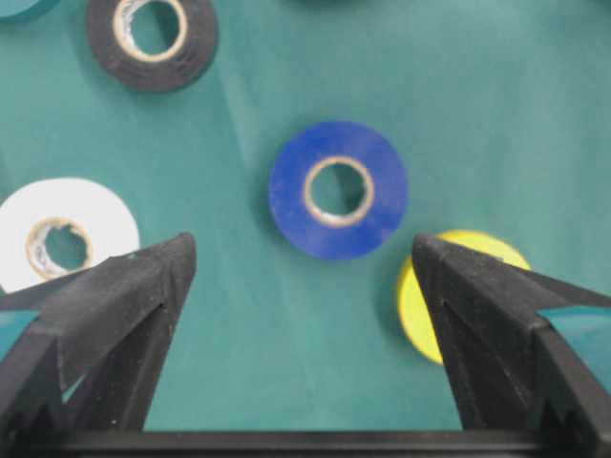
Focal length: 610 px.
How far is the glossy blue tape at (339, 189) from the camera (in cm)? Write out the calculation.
Physical size ~ 7.5 cm
Edges: (268, 190), (407, 190)
Apparent size = 407 - 268 = 139 px
Distance = focal length * physical size / apparent size = 610 * 7.5 / 139 = 32.9 cm
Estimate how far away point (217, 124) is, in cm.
33.8
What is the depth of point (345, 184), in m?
0.34
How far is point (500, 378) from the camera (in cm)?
12.6
